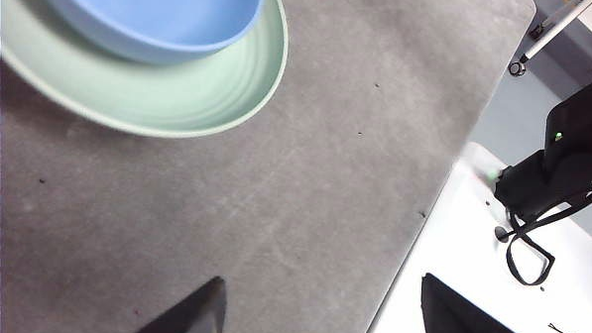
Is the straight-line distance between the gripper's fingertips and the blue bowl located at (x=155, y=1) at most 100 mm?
no
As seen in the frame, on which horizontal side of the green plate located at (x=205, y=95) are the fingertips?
right
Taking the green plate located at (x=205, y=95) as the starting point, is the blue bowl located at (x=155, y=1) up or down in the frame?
up
